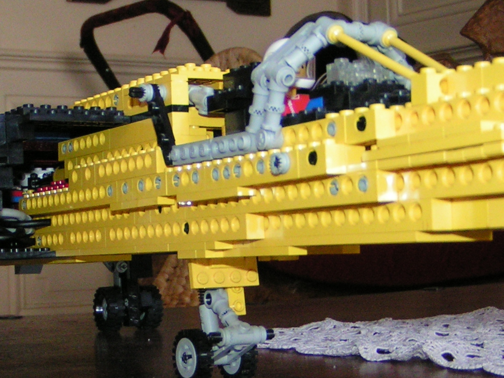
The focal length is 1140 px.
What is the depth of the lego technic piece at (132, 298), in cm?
77.0
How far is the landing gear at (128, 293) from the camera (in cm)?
77.0
